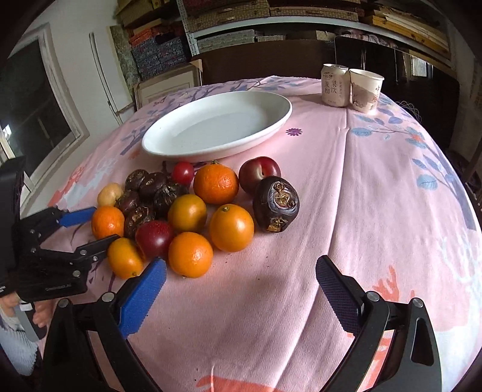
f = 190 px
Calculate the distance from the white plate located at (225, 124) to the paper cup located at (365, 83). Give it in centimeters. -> 28.0 cm
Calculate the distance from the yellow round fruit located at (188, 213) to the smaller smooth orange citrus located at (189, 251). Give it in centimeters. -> 3.6 cm
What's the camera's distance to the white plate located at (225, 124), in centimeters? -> 30.5 cm
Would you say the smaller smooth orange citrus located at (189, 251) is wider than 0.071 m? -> no
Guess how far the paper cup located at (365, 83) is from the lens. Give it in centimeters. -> 22.8 cm
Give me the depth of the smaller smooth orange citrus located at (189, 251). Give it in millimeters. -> 130 mm
